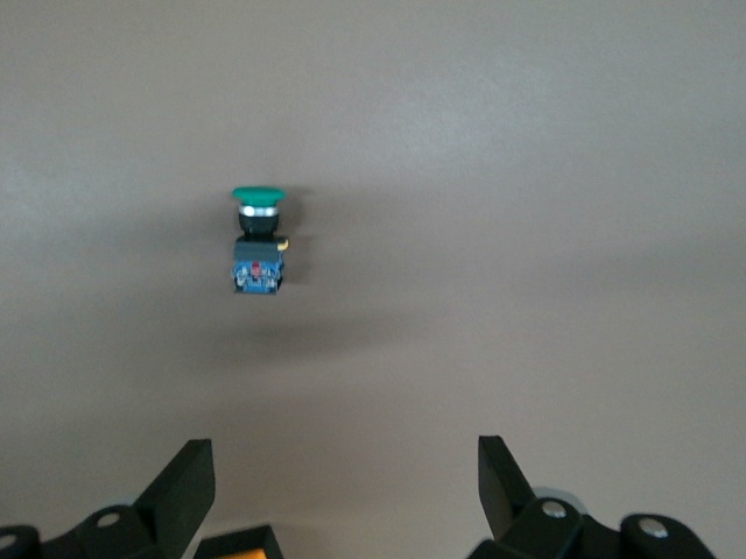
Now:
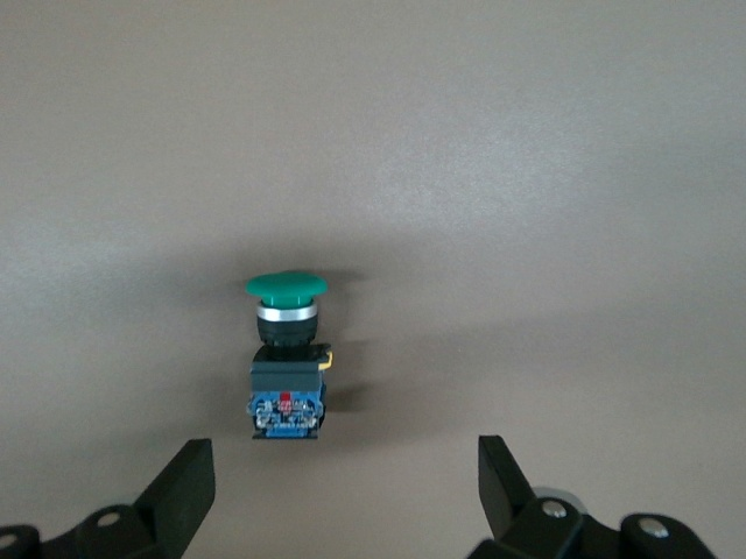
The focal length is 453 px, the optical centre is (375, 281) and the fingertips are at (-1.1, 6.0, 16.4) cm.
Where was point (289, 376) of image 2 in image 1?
[259, 252]
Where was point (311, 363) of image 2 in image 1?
[274, 244]
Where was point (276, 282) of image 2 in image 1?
[252, 190]
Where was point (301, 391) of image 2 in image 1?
[266, 262]
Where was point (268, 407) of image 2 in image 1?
[244, 272]
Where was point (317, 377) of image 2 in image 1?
[277, 254]
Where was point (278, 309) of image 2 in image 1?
[252, 207]
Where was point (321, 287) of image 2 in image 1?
[281, 195]
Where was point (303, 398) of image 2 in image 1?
[267, 267]
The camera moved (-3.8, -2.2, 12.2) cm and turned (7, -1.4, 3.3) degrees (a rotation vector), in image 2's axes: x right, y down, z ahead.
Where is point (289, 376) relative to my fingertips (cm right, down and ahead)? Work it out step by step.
In image 1: (259, 252)
Lens distortion: small
With the camera's turn undone = (259, 252) rotated by (-7, 1.4, -3.3) degrees = (271, 314)
Shift in y = 314 − 376 = -62 px
Pixels from centre = 314 − 281 = 33 px
Depth = (focal length × move down − pixels from centre × move ahead) ÷ shift = (453 × (-2.2) − 33 × 12.2) ÷ (-62) = (-996.6 − 402.6) ÷ (-62) = -1399.2 ÷ (-62) = 22.6 cm
Right of the camera = (x − centre x) × depth ÷ focal length = (289 − 375) × 22.6 ÷ 453 = -4.3 cm
Down from the camera = (y − centre y) × depth ÷ focal length = (376 − 281) × 22.6 ÷ 453 = 4.7 cm
Offset = (right, down, depth) − fingertips = (-4.3, 4.7, 22.6) − (-1.1, 6.0, 16.4) = (-3.2, -1.3, 6.2) cm
Between the fingers? no
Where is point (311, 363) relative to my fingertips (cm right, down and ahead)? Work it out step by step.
In image 1: (274, 244)
Lens distortion: small
With the camera's turn undone = (274, 244) rotated by (-7, 1.4, -3.3) degrees = (285, 305)
Shift in y = 305 − 363 = -58 px
Pixels from centre = 305 − 281 = 24 px
Depth = (focal length × move down − pixels from centre × move ahead) ÷ shift = (453 × (-2.2) − 24 × 12.2) ÷ (-58) = (-996.6 − 292.8) ÷ (-58) = -1289.4 ÷ (-58) = 22.2 cm
Right of the camera = (x − centre x) × depth ÷ focal length = (311 − 375) × 22.2 ÷ 453 = -3.1 cm
Down from the camera = (y − centre y) × depth ÷ focal length = (363 − 281) × 22.2 ÷ 453 = 4.0 cm
Offset = (right, down, depth) − fingertips = (-3.1, 4.0, 22.2) − (-1.1, 6.0, 16.4) = (-2.0, -2.0, 5.8) cm
Between the fingers? no
